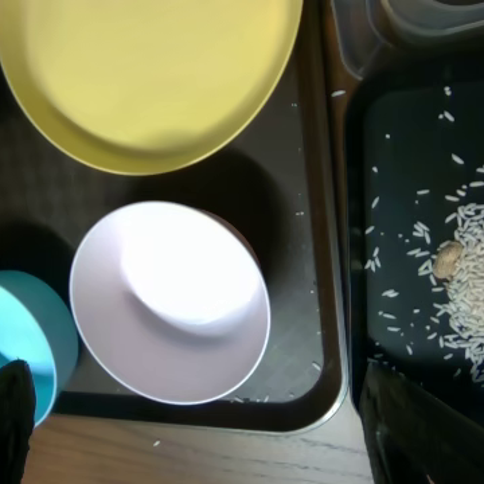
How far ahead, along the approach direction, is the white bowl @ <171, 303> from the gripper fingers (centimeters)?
17.6

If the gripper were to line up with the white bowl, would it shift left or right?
left

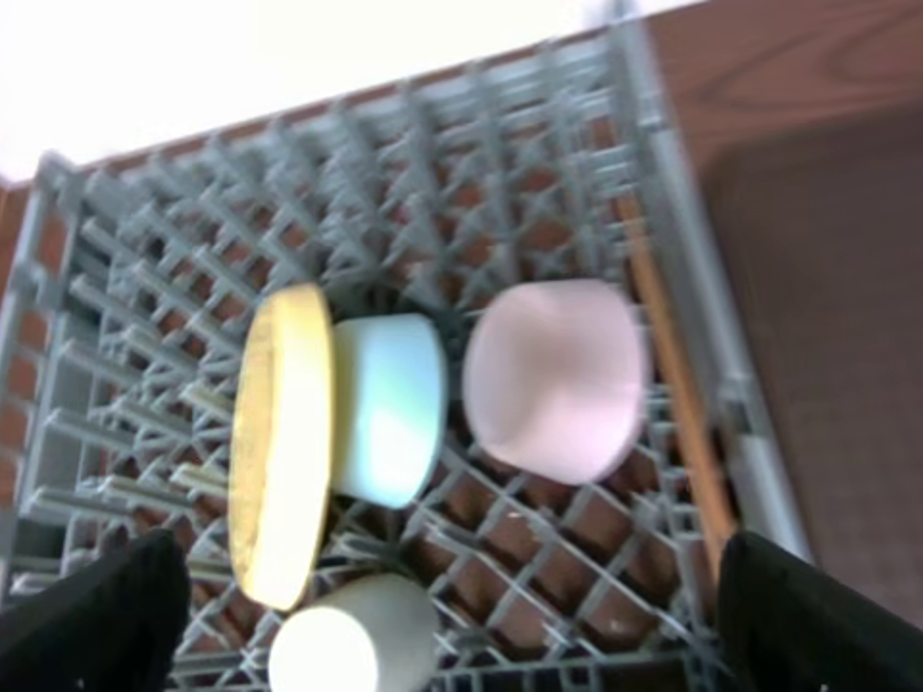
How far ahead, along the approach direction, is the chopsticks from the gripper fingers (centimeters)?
26.8

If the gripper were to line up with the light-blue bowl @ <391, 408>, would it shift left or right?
left

